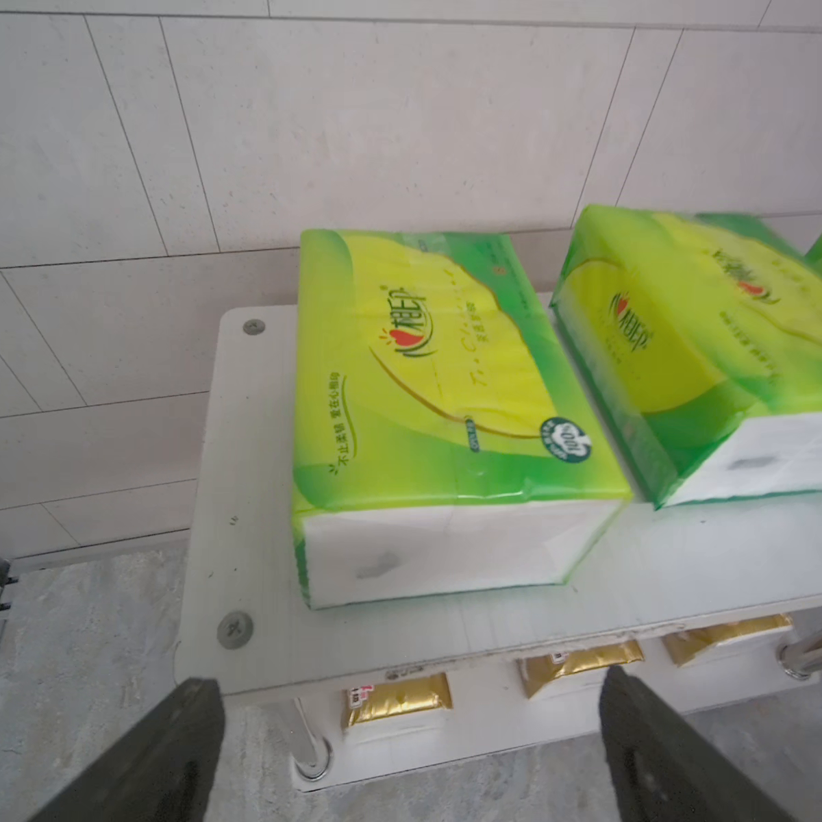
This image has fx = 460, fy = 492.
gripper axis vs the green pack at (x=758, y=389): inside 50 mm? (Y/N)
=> N.
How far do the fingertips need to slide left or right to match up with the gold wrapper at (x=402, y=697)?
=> Left 9 mm.
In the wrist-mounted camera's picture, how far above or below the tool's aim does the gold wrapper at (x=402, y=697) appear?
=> Down 220 mm.
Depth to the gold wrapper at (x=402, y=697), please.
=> 329 mm.
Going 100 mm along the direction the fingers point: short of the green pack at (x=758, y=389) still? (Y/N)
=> N.
